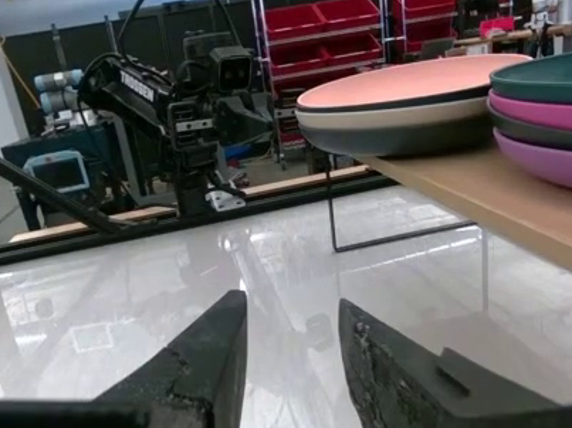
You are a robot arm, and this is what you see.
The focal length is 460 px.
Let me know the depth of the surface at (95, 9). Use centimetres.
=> About 401.3 cm from the camera.
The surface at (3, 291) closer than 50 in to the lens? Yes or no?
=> yes
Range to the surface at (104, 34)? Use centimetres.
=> I'd say 355.6 cm.
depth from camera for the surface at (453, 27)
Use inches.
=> Depth: 152.6 in.
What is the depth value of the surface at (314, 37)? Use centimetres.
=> Somewhere near 371.1 cm.
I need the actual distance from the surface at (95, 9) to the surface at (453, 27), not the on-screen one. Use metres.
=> Best guess: 3.086 m.
